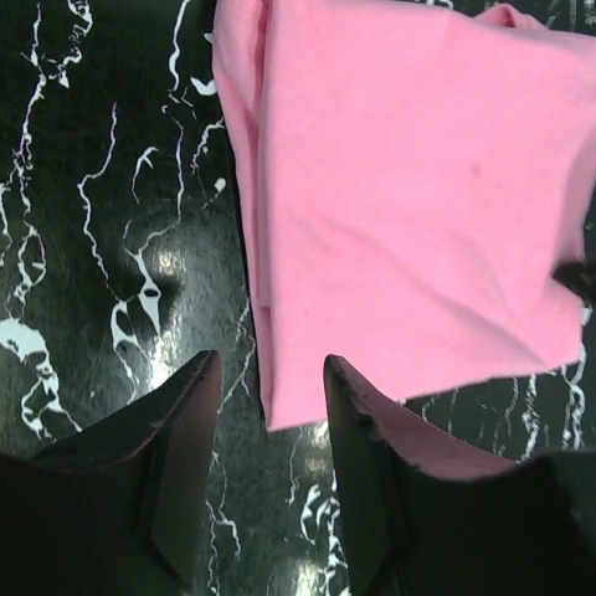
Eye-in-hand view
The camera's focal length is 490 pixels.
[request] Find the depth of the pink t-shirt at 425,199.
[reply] around 10.7 inches
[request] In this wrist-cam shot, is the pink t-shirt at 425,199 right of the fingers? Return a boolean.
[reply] true
